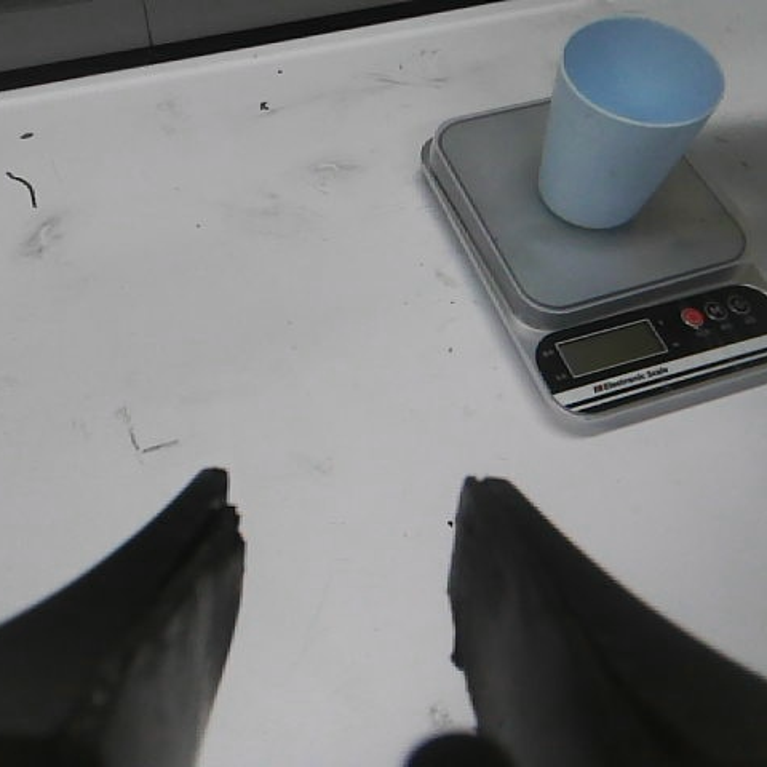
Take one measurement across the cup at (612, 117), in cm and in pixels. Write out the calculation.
Physical size ≈ 6.9 cm
Opposite edges: (557, 79), (676, 162)
Apparent size = √((676 − 557)² + (162 − 79)²) = 145 px
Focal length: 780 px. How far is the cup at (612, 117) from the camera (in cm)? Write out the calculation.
Depth = focal length × physical size / apparent size = 780 × 6.9 / 145 = 37.1 cm
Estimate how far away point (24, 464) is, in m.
0.367
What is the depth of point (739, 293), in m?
0.421
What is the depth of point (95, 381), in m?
0.393
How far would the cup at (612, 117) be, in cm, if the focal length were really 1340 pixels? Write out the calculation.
Depth = focal length × physical size / apparent size = 1340 × 6.9 / 145 = 63.8 cm
